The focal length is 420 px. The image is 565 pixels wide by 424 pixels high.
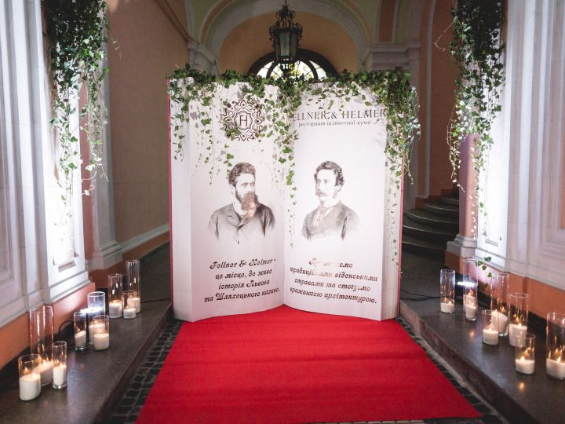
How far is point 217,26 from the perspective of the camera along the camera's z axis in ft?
33.0

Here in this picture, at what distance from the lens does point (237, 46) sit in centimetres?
1171

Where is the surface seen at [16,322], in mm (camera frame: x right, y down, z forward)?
(-1737, 719, 2774)

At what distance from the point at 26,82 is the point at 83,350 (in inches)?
75.5

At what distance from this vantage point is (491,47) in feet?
13.0

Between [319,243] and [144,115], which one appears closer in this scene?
[319,243]

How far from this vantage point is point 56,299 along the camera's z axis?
128 inches

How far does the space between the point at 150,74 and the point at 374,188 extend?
441 centimetres

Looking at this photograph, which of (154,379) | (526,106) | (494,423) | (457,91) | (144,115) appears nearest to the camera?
(494,423)

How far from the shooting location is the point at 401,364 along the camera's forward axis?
3.14m

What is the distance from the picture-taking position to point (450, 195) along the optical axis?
26.3 feet

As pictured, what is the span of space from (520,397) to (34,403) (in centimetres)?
273

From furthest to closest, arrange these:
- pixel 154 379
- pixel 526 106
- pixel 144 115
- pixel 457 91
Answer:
pixel 144 115
pixel 457 91
pixel 526 106
pixel 154 379

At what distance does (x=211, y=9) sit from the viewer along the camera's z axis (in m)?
9.24

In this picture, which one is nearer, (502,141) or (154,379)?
(154,379)

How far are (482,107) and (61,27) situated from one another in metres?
3.77

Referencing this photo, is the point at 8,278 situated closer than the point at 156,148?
Yes

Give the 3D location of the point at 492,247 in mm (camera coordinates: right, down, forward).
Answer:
(2069, 352, 4137)

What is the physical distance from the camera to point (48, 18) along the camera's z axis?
330 cm

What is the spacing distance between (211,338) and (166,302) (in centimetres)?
81

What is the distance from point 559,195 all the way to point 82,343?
3775 millimetres

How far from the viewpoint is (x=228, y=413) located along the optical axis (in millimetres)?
2498

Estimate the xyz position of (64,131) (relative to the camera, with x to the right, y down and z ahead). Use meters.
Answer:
(-1.74, -0.64, 3.40)
